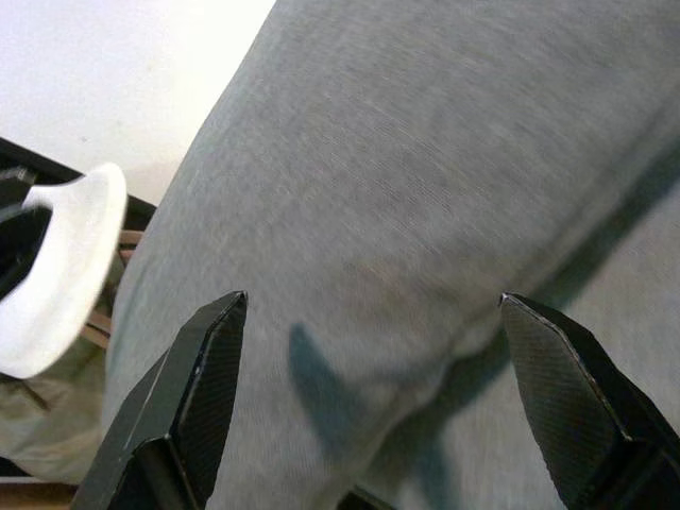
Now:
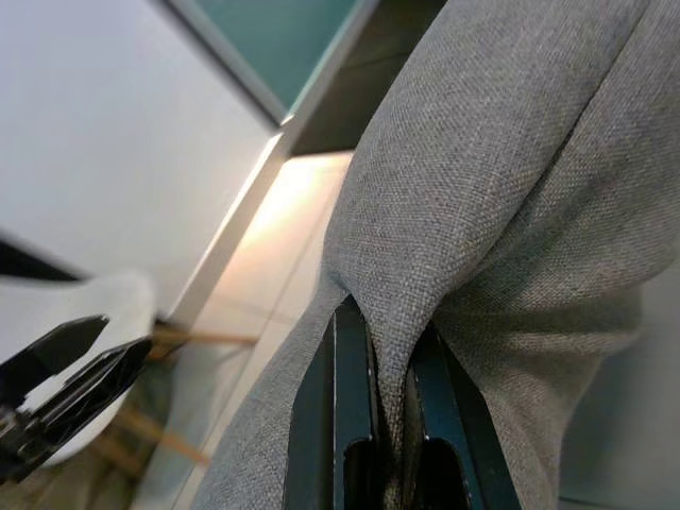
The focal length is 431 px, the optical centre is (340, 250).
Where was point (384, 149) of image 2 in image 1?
moved
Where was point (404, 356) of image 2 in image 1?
moved
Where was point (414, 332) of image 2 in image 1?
moved
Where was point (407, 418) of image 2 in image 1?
on the gripper
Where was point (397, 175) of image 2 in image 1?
moved
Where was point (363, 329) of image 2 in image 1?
on the gripper
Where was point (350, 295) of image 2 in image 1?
on the gripper
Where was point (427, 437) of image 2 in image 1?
on the gripper
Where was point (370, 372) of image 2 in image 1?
on the gripper
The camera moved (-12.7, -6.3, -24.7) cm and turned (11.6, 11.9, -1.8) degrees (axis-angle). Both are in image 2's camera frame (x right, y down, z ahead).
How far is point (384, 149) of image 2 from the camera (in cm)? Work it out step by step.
Match in image 1: it moved, so can't triangulate
Depth by eye ~ 9.5 cm
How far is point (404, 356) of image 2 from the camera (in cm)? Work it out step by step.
Match in image 1: it moved, so can't triangulate
Depth by eye ~ 7.7 cm
